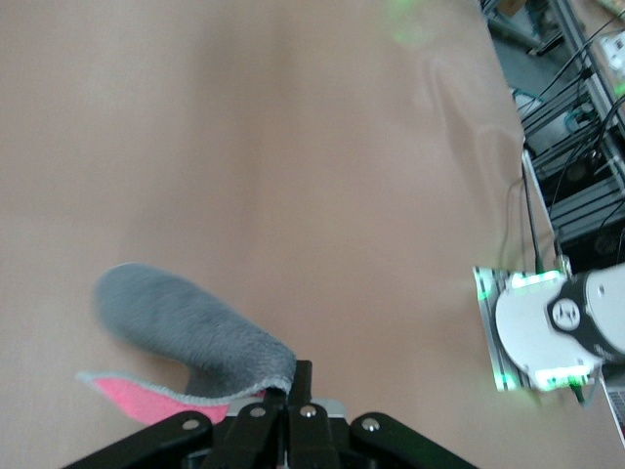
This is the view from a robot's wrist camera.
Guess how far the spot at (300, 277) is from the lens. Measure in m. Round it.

Around 0.49 m.

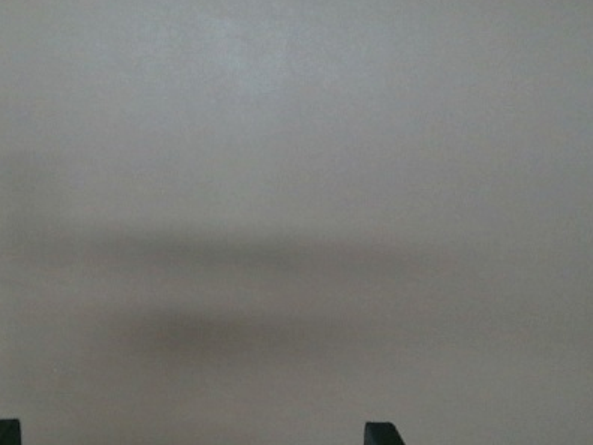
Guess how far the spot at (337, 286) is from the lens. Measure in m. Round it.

Around 0.55 m.

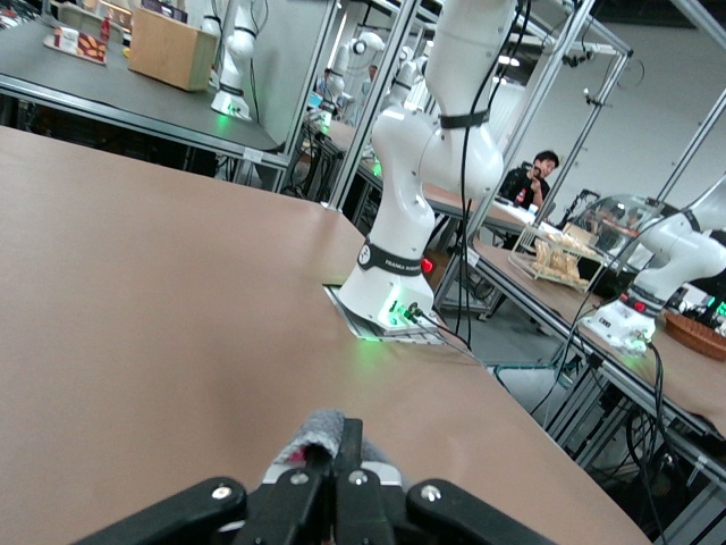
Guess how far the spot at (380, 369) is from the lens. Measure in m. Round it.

Around 0.73 m.

